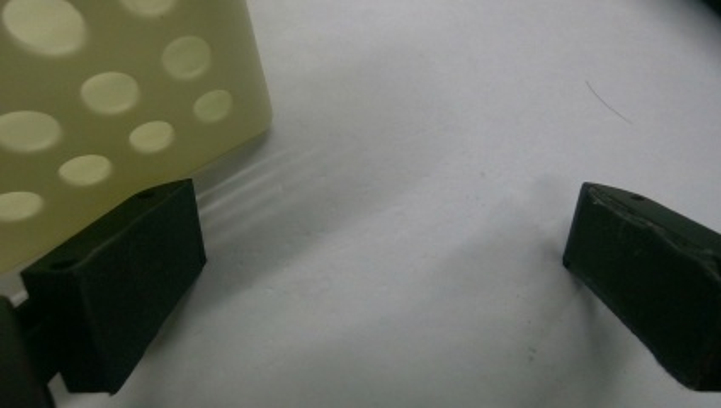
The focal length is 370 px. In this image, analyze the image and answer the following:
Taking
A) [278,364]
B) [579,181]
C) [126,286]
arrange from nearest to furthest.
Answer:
[126,286]
[278,364]
[579,181]

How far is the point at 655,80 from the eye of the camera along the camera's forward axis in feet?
0.403

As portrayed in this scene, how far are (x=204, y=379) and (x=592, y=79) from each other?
0.475ft

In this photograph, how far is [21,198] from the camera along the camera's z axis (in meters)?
0.076

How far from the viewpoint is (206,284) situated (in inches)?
3.63

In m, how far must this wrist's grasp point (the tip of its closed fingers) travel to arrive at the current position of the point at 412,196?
0.011

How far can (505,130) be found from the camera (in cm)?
11.3

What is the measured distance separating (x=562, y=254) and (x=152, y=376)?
0.344 ft

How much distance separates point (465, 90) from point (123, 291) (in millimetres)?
106

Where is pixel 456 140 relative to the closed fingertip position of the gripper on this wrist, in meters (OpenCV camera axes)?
(0.024, -0.015, 0.003)

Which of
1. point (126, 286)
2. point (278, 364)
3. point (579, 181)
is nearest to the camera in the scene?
point (126, 286)

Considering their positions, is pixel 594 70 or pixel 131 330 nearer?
pixel 131 330

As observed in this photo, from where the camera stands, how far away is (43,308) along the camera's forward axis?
5.4 centimetres

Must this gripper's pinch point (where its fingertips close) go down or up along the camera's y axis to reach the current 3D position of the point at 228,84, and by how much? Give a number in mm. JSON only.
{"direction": "up", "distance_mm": 23}

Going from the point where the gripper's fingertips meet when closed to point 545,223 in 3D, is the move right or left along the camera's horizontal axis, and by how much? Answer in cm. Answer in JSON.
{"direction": "right", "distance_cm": 4.6}

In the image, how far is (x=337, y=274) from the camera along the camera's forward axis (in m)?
0.093

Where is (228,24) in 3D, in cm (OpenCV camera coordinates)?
(-2.7, -3.7, 7.5)

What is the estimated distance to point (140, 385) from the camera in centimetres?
8.3

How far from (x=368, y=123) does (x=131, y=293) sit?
7.6 centimetres

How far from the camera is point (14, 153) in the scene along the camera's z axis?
0.068 m

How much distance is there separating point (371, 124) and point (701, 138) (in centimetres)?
10.3

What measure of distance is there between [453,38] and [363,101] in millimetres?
42

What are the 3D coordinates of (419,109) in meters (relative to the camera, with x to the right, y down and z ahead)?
(0.018, -0.029, 0.115)

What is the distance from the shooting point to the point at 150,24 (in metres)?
0.065

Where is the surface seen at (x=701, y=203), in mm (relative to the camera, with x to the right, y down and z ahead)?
(97, 0, 105)

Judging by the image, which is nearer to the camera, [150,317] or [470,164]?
[150,317]

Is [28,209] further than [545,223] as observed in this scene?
No
